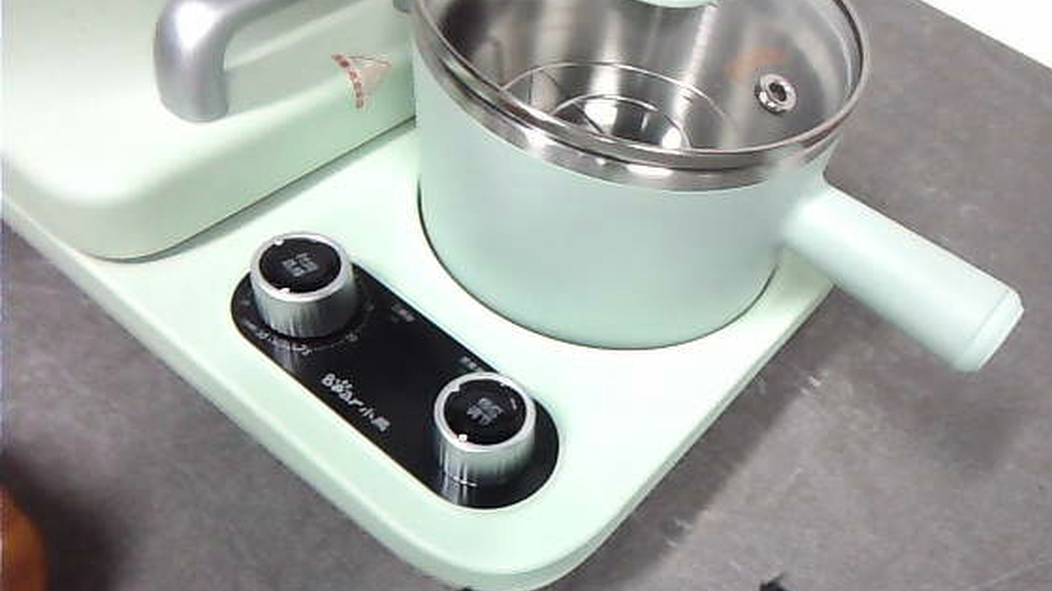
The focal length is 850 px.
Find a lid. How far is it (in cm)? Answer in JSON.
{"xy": [629, 89], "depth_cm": 35.6}
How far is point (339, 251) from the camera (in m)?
0.300
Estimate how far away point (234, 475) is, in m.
0.328
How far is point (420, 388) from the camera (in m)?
0.296
